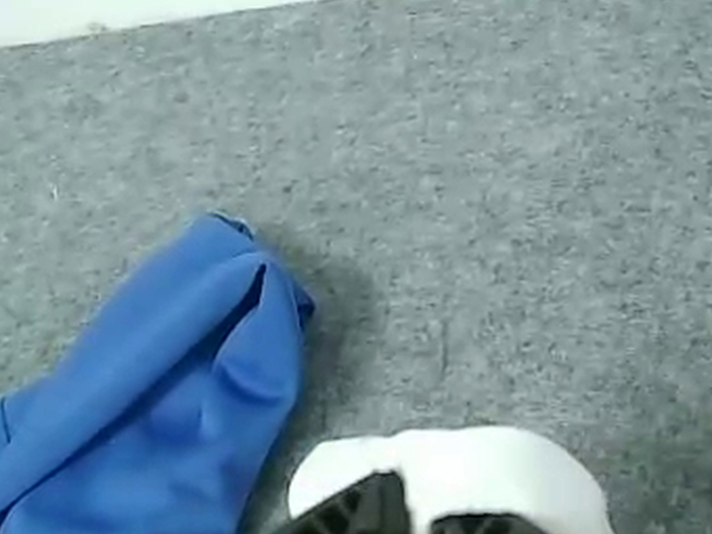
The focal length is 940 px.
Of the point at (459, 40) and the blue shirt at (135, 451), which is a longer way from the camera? The point at (459, 40).
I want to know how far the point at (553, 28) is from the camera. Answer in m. ~0.454 metres.
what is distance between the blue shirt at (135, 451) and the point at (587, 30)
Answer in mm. ~279 millimetres.
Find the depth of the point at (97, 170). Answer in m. ~0.481 metres.
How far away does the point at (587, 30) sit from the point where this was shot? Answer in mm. ~448 millimetres.
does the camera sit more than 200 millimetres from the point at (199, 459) Yes.
